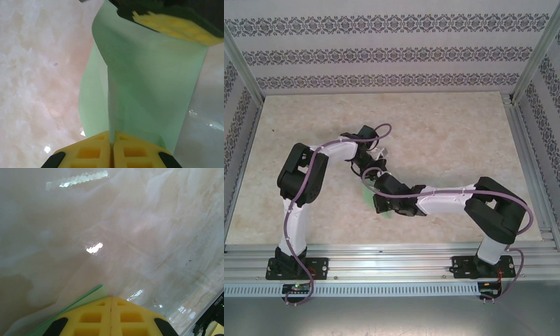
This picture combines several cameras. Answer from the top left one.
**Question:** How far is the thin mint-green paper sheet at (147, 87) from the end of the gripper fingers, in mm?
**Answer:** ~43 mm

